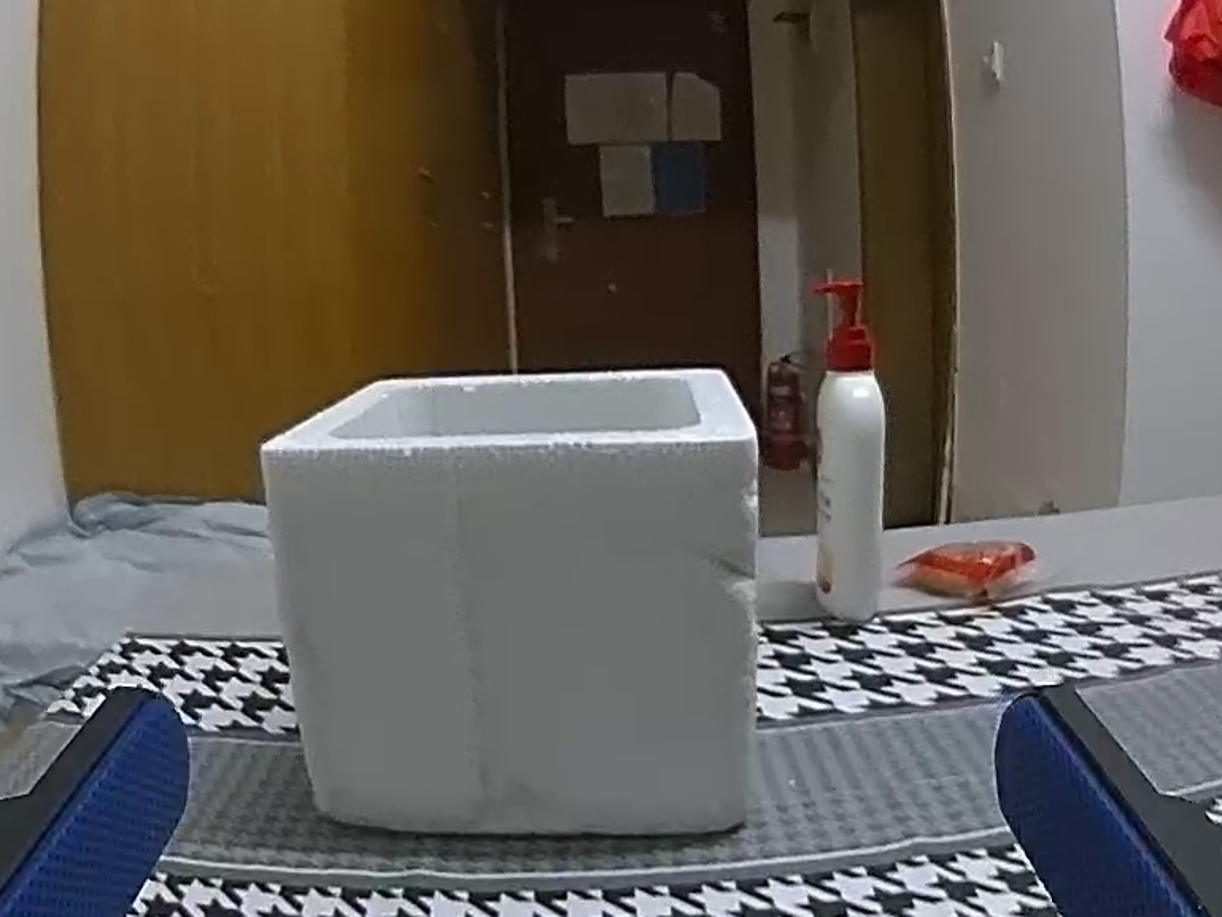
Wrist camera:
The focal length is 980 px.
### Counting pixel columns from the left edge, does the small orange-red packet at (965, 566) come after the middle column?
yes

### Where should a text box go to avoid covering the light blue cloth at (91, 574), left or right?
right

